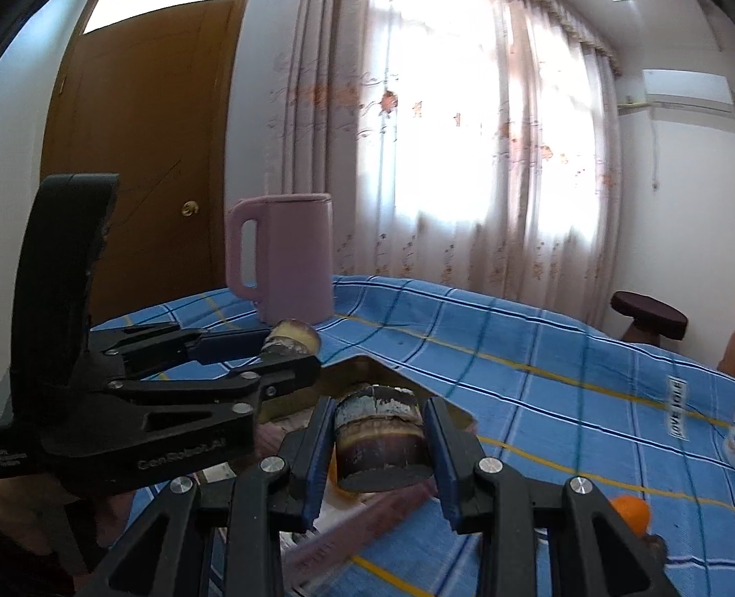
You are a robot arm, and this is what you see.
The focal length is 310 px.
How far away does the surface at (367, 352) sit from the point where this was shot?
[A] 42cm
[B] 19cm
[C] 28cm
Answer: [A]
How far away does the surface at (290, 506) sit from the point where this was shot?
[A] 28cm
[B] 13cm
[C] 6cm
Answer: [C]
How far away does the surface at (398, 445) sit from the point where this was shot?
[A] 9cm
[B] 2cm
[C] 5cm
Answer: [A]
How far away does the surface at (326, 287) sit from the point where this was shot?
[A] 111cm
[B] 237cm
[C] 505cm
[D] 52cm
Answer: [D]
